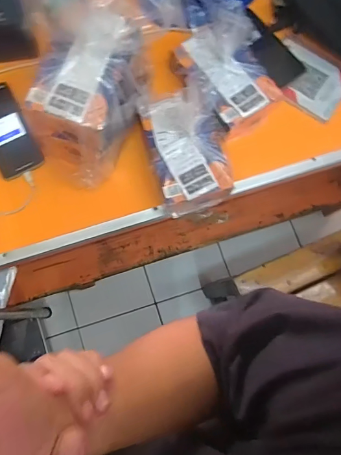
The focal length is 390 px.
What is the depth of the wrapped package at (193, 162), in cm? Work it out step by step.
Endpoints: (173, 94), (205, 208)
Physical span ≈ 18.4 cm
Span in pixels = √((205 - 173)² + (208 - 94)²) = 118 px
Distance from the camera = focal length · physical span / span in pixels = 390 · 18.4 / 118 = 60.8 cm
